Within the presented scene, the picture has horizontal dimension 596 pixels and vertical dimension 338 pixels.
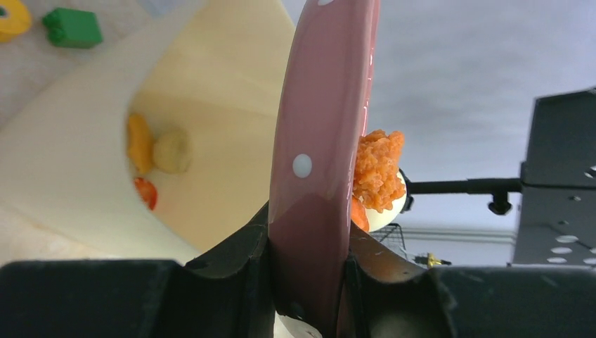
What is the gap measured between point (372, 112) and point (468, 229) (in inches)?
24.86

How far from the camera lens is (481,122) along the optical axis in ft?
1.823

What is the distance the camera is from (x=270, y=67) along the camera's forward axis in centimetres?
31.0

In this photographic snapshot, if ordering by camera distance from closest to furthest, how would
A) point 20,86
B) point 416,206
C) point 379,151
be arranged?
point 379,151 → point 20,86 → point 416,206

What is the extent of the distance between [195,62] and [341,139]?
0.957 feet

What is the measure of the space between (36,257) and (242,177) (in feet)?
0.743

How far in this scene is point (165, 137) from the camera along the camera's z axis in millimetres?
407

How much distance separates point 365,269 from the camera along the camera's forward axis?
0.070 metres

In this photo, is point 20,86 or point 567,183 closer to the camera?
point 567,183

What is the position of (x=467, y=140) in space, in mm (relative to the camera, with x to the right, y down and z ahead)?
(330, -57, 605)

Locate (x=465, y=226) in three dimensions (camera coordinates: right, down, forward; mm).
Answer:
(511, 180, 949)

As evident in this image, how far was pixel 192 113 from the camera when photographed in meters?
0.394

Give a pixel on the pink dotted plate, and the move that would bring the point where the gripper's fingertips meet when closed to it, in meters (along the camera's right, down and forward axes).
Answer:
(320, 105), offset (0.005, -0.037, -0.066)

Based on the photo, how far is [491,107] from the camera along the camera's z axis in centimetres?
52.2

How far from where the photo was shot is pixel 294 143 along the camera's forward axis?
0.086 meters

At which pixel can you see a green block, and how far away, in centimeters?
(72, 27), 32.5 centimeters

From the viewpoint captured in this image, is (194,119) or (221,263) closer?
(221,263)

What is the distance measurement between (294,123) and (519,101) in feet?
1.835

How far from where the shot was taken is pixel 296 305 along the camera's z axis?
9.0 cm
